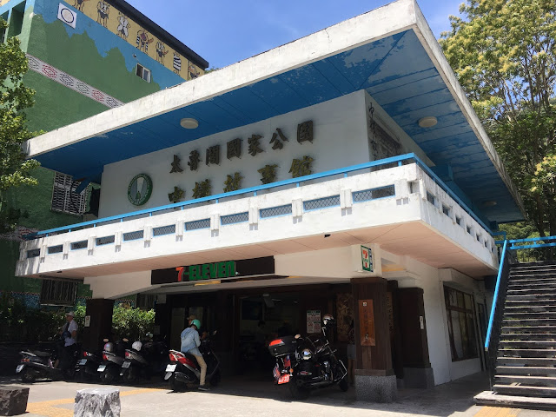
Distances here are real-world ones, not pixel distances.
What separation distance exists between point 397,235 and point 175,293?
30.5ft

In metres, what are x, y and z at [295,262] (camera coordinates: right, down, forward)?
(0.40, 1.23, 10.17)

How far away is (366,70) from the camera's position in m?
9.68

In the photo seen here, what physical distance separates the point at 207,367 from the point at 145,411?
3.00 metres

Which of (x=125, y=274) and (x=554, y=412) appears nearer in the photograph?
(x=554, y=412)

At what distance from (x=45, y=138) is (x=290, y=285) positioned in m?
8.91

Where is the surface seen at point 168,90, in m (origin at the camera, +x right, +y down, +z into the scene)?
(-2.82, -3.02, 11.55)

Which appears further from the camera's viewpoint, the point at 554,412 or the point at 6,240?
the point at 6,240

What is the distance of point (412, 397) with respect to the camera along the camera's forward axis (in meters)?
9.73

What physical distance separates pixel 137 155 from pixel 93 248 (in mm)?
3856

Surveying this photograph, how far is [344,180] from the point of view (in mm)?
8664

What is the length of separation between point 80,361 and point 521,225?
32.0 meters

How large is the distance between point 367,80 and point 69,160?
33.9 feet

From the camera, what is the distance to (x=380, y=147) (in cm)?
1061

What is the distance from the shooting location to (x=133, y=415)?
7727mm

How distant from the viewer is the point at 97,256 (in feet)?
38.4

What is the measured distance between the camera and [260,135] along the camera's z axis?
11.9 meters

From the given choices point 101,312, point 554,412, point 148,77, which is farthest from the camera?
point 148,77

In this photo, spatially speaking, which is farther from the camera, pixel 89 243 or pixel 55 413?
pixel 89 243

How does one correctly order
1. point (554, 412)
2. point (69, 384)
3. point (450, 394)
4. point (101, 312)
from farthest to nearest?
point (101, 312) > point (69, 384) > point (450, 394) > point (554, 412)

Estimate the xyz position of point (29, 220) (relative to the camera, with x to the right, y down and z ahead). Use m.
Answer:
(-9.14, 0.43, 16.52)

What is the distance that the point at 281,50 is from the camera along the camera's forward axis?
384 inches

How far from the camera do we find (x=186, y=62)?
24594 mm
